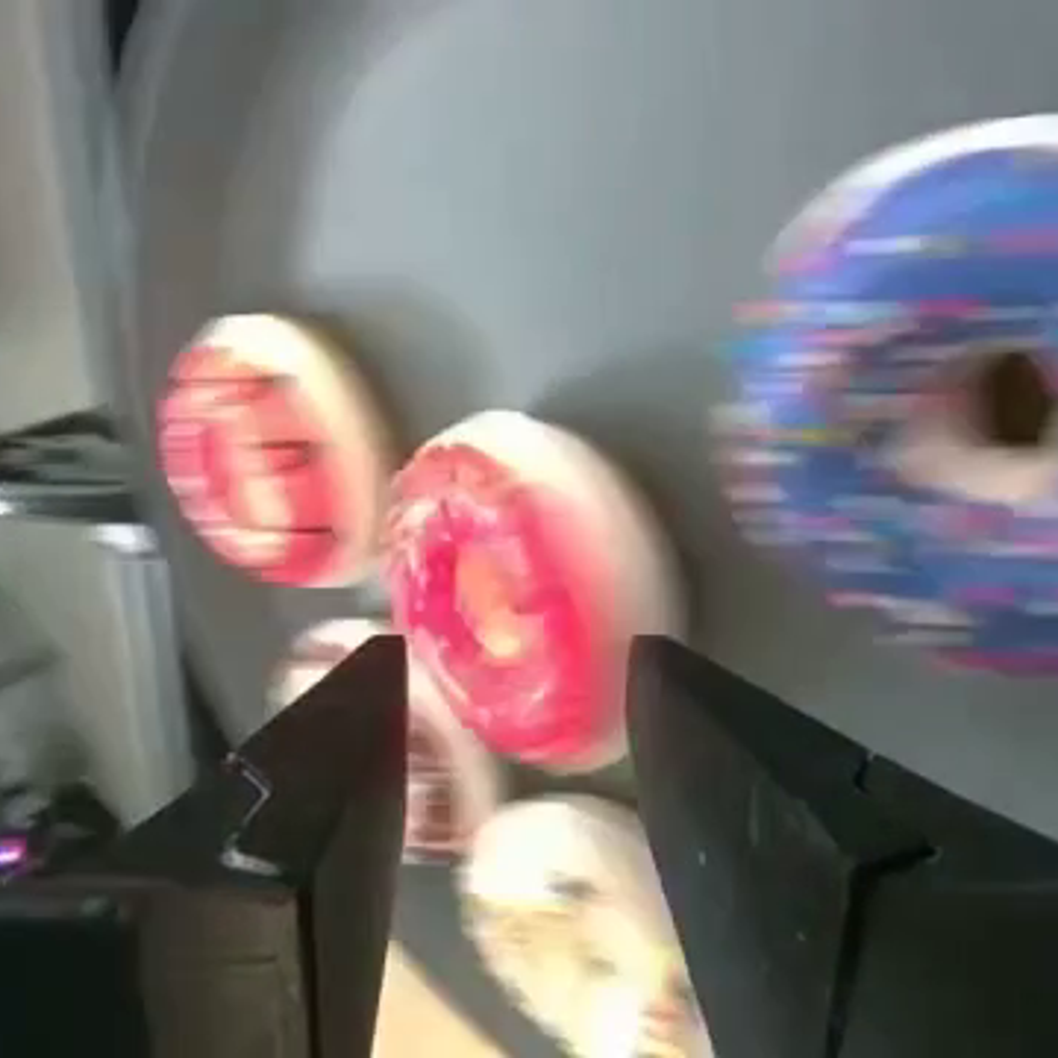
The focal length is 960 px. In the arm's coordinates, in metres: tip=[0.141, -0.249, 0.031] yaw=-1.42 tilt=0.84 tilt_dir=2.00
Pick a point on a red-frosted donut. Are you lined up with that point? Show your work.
Red-frosted donut: pixel (509, 624)
Spot straight below the gripper: (593, 647)
Gap right in the image ≈ -0.011 m
Gap up in the image ≈ -0.001 m
Image right, in the arm's axes = (cos(yaw), sin(yaw)) = (cos(-1.42), sin(-1.42)) = (0.150, -0.989)
Image up, in the arm's axes = (-sin(yaw), cos(yaw)) = (0.989, 0.150)
Move = gap right × image right + gap up × image up = -0.011 × (0.150, -0.989) + (-0.001) × (0.989, 0.150) = (-0.003, 0.011) m
New position = tip + move = (0.141, -0.249) + (-0.003, 0.011) = (0.138, -0.238) m
Length of the move = √((-0.003)² + 0.011²) = 0.011 m
Lined up (within 0.02 m)? 0.011 < 0.02, so yes
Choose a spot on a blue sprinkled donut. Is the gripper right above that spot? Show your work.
Blue sprinkled donut: pixel (1009, 398)
Spot straight below the gripper: (593, 647)
Gap right in the image ≈ 0.030 m
Gap up in the image ≈ 0.039 m
Image right, in the arm's axes = (cos(yaw), sin(yaw)) = (cos(-1.42), sin(-1.42)) = (0.150, -0.989)
Image up, in the arm's axes = (-sin(yaw), cos(yaw)) = (0.989, 0.150)
Move = gap right × image right + gap up × image up = 0.030 × (0.150, -0.989) + 0.039 × (0.989, 0.150) = (0.043, -0.024) m
New position = tip + move = (0.141, -0.249) + (0.043, -0.024) = (0.184, -0.273) m
Length of the move = √(0.043² + (-0.024)²) = 0.049 m
Lined up (within 0.02 m)? 0.049 ≥ 0.02, so no
